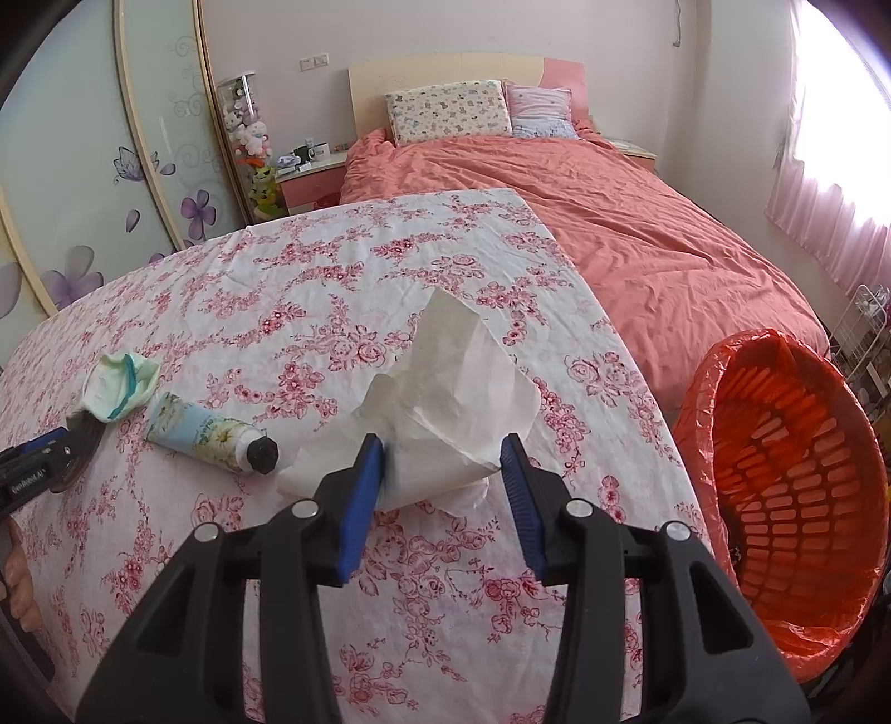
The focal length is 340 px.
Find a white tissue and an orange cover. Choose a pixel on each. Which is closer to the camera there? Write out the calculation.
White tissue: pixel (444, 408), depth ≈ 11.7 cm
Orange cover: pixel (672, 277), depth ≈ 64.1 cm
Comparison: 11.7 < 64.1
Closer: white tissue
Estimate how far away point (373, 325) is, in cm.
21.0
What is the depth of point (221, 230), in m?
1.638
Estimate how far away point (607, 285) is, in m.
0.631
